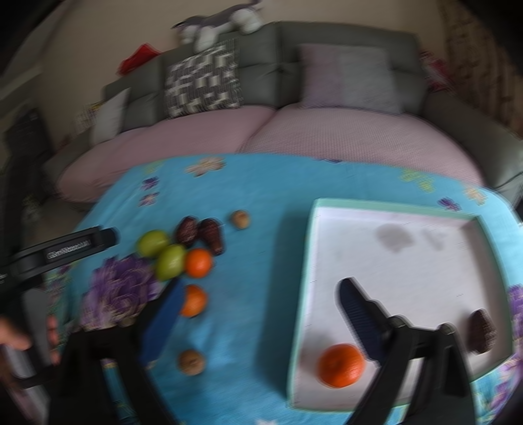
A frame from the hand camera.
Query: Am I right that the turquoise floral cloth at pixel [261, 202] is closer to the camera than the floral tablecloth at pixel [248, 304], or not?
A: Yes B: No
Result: B
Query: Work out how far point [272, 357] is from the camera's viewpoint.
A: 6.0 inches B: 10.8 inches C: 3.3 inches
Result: A
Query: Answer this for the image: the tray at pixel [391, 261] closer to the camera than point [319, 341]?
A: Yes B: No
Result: B
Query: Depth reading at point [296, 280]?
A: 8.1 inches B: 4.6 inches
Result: A
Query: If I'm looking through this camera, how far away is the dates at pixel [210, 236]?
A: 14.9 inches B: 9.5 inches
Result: B
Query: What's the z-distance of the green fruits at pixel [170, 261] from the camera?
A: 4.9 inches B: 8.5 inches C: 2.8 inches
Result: B
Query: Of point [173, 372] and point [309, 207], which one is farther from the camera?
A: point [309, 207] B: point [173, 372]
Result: A
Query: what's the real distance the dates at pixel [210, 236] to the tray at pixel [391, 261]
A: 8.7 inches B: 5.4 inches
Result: A
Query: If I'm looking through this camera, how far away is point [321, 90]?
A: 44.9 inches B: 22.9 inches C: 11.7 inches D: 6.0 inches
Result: B
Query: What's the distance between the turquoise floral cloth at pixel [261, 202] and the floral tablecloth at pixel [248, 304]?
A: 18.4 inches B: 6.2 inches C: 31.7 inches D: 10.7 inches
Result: B
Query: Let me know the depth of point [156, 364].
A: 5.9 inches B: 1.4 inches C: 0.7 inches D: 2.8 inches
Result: A
